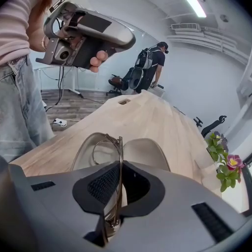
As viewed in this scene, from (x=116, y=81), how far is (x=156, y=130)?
2067 millimetres

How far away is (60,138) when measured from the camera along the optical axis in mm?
136

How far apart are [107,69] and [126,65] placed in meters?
0.693

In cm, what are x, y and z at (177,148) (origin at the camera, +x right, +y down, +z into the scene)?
(20.1, 8.6, 25.1)

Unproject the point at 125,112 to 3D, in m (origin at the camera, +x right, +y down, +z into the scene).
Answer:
(-0.003, -0.059, 0.308)

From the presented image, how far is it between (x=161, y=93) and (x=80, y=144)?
321.6cm

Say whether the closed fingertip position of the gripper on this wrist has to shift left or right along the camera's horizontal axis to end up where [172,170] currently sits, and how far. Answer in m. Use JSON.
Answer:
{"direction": "right", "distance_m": 0.146}

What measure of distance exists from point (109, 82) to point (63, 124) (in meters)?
1.683

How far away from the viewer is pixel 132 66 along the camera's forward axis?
2159 mm

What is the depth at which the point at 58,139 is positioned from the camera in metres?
0.130

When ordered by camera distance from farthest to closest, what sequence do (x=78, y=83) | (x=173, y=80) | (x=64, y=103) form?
(x=173, y=80)
(x=78, y=83)
(x=64, y=103)

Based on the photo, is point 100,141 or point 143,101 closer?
point 100,141

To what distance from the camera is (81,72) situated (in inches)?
62.80

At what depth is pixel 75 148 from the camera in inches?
5.30

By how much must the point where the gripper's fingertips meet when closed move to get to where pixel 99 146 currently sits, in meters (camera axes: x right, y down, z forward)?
(-0.038, -0.011, 0.033)

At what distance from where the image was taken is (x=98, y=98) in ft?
6.023

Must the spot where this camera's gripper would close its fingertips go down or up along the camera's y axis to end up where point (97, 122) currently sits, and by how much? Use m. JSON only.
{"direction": "up", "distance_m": 0.061}

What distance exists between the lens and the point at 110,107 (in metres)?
0.302

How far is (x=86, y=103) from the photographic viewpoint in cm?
150.1

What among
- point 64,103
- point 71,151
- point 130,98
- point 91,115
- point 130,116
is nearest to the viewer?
point 71,151

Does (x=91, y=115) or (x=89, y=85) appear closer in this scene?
(x=91, y=115)

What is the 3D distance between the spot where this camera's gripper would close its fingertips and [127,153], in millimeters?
40

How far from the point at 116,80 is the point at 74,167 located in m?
2.219

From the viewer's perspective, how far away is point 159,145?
9.01 inches

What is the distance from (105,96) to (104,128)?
6.930 ft

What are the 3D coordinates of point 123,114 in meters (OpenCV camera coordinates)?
(-0.010, -0.046, 0.290)
